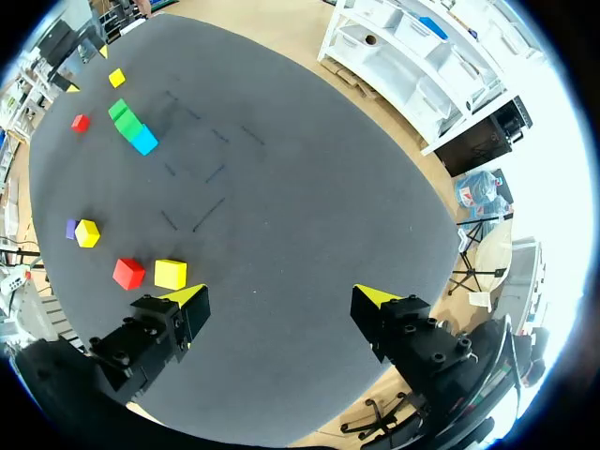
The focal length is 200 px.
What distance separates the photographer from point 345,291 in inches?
9.52

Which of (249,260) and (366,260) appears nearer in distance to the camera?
(249,260)

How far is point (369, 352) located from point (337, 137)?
331 millimetres

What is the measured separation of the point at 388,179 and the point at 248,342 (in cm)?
30.6

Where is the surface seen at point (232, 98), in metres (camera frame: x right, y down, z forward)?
(-0.088, -0.188, 0.261)

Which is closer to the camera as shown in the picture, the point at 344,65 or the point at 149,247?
the point at 149,247

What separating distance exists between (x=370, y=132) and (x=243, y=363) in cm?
39.5

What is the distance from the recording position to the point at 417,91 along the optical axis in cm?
87.2

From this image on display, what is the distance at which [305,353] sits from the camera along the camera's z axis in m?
0.222

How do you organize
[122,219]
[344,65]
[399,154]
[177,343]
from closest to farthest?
[177,343] → [122,219] → [399,154] → [344,65]

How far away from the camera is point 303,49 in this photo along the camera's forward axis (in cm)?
120.8

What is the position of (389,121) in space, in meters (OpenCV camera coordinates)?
(0.730, -0.705, 1.171)

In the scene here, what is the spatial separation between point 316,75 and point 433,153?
1.447 meters

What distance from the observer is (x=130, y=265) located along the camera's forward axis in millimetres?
185

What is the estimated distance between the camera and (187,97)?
0.829 feet

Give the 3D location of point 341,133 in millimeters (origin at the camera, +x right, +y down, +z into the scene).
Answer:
(81, -130, 275)

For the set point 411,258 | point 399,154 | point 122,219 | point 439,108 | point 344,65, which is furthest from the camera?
point 344,65

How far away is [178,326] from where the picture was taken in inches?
2.69

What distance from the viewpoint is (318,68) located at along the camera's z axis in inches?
46.18

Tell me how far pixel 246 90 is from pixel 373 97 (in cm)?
130.7

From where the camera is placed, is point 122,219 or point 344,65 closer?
point 122,219

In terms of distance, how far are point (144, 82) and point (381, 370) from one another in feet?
2.289

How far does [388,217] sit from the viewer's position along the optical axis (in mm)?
266
